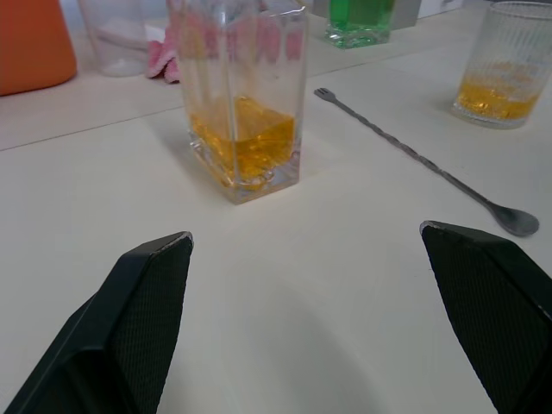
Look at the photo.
Prompt: How far away does the point at (x=276, y=40) sit from the point where this was shot? Report lengths in cm. Roughly is fine. Just the number.
Response: 18

Prompt: The point at (x=255, y=316) is how far from the camera? Report lengths in cm. Roughly is fine. Just the number.
Response: 16

Prompt: between the point at (x=276, y=40) and the point at (x=21, y=366) which is further from camera
Response: point at (x=276, y=40)

Prompt: Depth to the point at (x=131, y=320), please. Report lengths in cm. Roughly is fine. Just the number.
Response: 6

Prompt: Please report the distance between the lens and the point at (x=289, y=114). Report lengths in cm. Roughly is fine. Just the number.
Response: 22

Prompt: At what distance from the camera does the point at (x=476, y=241) appear? Report lengths in cm. Roughly is fine. Just the number.
Response: 8

Prompt: Any idea how far the point at (x=276, y=40) is from the point at (x=131, y=320)? Report lengths in cm. Roughly is fine. Just the number.
Response: 16

